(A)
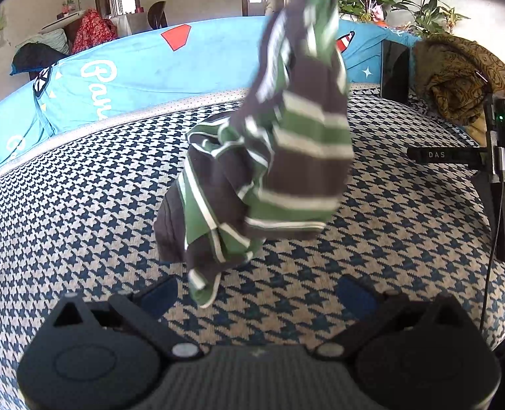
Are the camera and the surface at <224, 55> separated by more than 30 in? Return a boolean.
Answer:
false
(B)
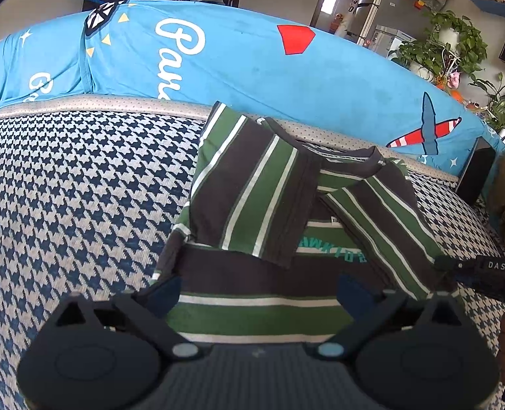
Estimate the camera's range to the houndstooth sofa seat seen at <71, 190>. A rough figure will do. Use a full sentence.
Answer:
From where the picture was taken, the houndstooth sofa seat seen at <71, 190> is about 9 in away.
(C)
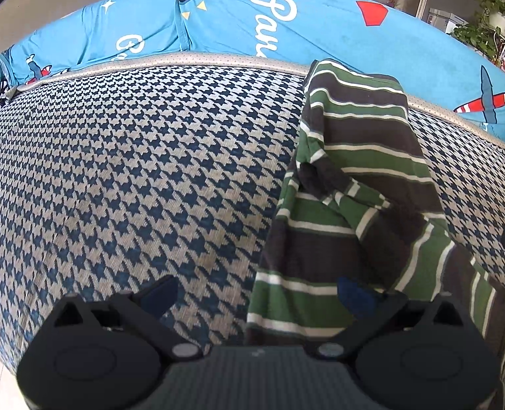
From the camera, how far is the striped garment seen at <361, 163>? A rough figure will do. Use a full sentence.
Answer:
Measured from the camera, the striped garment seen at <361, 163> is 9 in away.
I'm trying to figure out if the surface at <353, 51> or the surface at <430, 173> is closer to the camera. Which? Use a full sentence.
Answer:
Of the surface at <353, 51> and the surface at <430, 173>, the one in front from the camera's view is the surface at <430, 173>.
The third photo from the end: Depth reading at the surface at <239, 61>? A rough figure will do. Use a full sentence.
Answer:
By my estimate, the surface at <239, 61> is 18 in from the camera.
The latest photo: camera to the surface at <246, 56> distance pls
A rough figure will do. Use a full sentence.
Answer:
The distance from the camera to the surface at <246, 56> is 14 in.
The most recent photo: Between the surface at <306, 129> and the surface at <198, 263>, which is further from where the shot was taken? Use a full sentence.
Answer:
Depth comparison of the surface at <198, 263> and the surface at <306, 129>: the farther is the surface at <306, 129>.
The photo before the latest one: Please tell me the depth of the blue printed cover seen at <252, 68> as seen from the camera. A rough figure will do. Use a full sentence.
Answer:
The estimated depth of the blue printed cover seen at <252, 68> from the camera is 13 in.
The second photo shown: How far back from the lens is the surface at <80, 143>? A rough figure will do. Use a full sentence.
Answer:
The surface at <80, 143> appears at a camera distance of 10 in.
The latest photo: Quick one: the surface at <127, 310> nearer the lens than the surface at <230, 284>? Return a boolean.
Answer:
true
